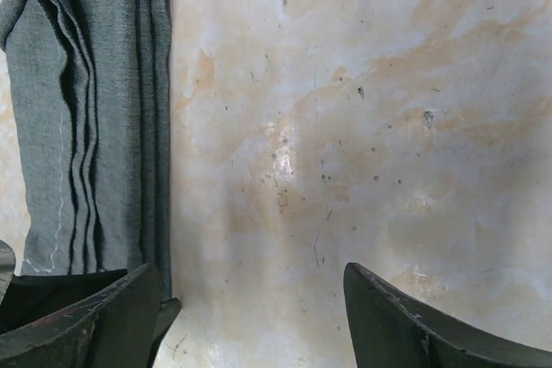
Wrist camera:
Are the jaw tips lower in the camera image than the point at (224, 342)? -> No
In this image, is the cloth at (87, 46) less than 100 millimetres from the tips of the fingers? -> No
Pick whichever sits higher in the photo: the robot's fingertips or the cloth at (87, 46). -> The cloth at (87, 46)
